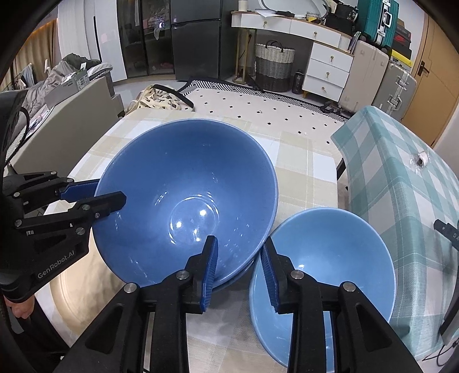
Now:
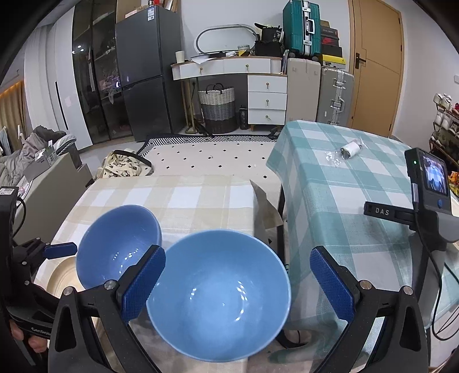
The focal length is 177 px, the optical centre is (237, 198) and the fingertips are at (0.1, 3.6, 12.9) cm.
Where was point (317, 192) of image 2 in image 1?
[407, 193]
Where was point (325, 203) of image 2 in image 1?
[413, 208]
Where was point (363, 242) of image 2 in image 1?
[432, 257]
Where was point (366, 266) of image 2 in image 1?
[431, 281]
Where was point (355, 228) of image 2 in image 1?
[429, 241]
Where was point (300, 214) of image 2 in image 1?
[380, 207]
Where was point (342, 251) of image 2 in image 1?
[422, 261]
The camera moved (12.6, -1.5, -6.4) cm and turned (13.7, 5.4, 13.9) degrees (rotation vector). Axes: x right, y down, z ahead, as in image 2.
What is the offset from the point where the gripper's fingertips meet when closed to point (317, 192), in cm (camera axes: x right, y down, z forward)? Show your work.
In image 1: (407, 193)
Lens distortion: too large to triangulate
Depth ≈ 28.6 cm
Right of the camera ≈ 13.8 cm
Down from the camera ≈ -1.1 cm
Offset = (right, down, depth) − fingertips = (13.8, -1.1, 28.6) − (0.1, 3.6, 12.9) = (13.7, -4.7, 15.7) cm
Would closing now pinch that exact spot? no
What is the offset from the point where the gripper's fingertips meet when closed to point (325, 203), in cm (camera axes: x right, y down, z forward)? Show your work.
In image 1: (413, 208)
Lens distortion: too large to triangulate
Depth ≈ 26.5 cm
Right of the camera ≈ 14.5 cm
Down from the camera ≈ 0.8 cm
Offset = (right, down, depth) − fingertips = (14.5, 0.8, 26.5) − (0.1, 3.6, 12.9) = (14.4, -2.8, 13.6) cm
Would closing now pinch that exact spot? no
